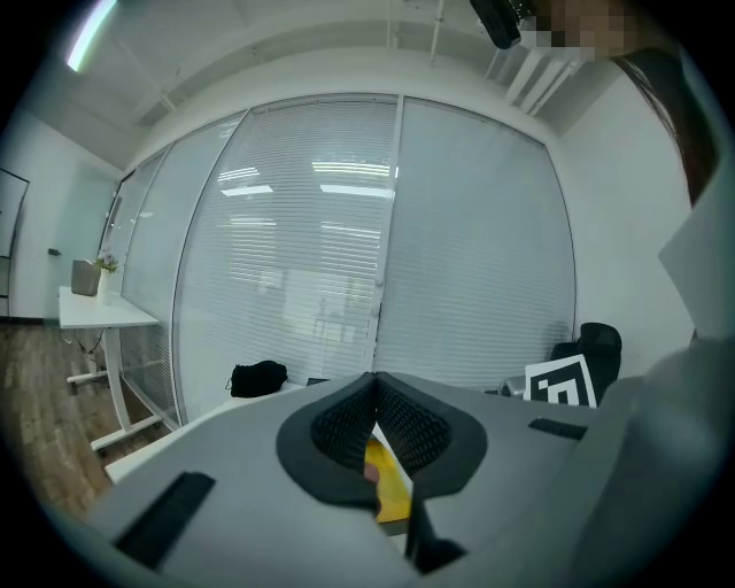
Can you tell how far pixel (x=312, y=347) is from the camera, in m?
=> Close to 0.612 metres.
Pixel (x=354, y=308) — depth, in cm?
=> The camera is 62.1 centimetres from pixel (x=354, y=308).
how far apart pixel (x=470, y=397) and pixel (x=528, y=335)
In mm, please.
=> Roughly 851 millimetres in a straight line.
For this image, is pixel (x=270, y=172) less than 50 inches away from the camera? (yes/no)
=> yes
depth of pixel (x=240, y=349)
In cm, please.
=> The camera is 61.9 centimetres from pixel (x=240, y=349).
